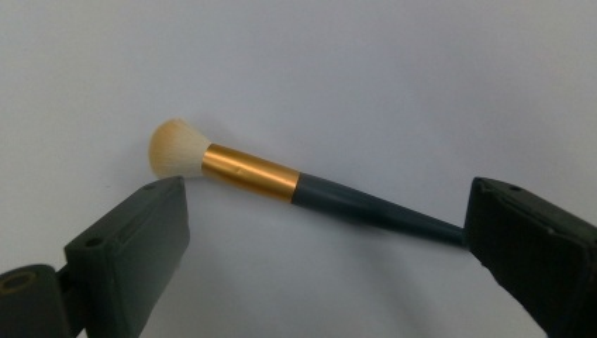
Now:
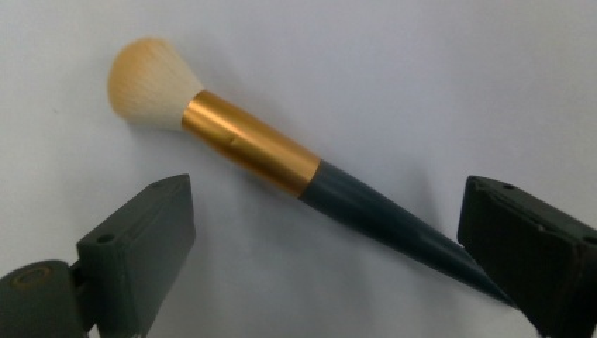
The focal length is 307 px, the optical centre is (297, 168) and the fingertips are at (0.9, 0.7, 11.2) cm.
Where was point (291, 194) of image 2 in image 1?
[284, 200]
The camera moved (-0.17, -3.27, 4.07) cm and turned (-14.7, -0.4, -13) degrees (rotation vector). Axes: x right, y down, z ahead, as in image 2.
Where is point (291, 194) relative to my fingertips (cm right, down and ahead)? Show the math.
In image 1: (284, 200)
Lens distortion: small
Without the rotation = (284, 200) rotated by (14.7, 0.4, 13) degrees = (288, 118)
Disparity in y = 118 − 194 = -76 px
Pixels from centre = 118 − 168 = -50 px
Depth = (focal length × move down − pixels from centre × move ahead) / disparity = (307 × (-3.27) − (-50) × 4.07) / (-76) = (-1003.89 − (-203.5)) / (-76) = -800.39 / (-76) = 10.5 cm
Right of the camera = (x − centre x) × depth / focal length = (291 − 297) × 10.5 / 307 = -0.2 cm
Down from the camera = (y − centre y) × depth / focal length = (194 − 168) × 10.5 / 307 = 0.9 cm
Offset = (right, down, depth) − fingertips = (-0.2, 0.9, 10.5) − (0.9, 0.7, 11.2) = (-1.1, 0.2, -0.7) cm
If I closed now, would that point be between the fingertips? yes
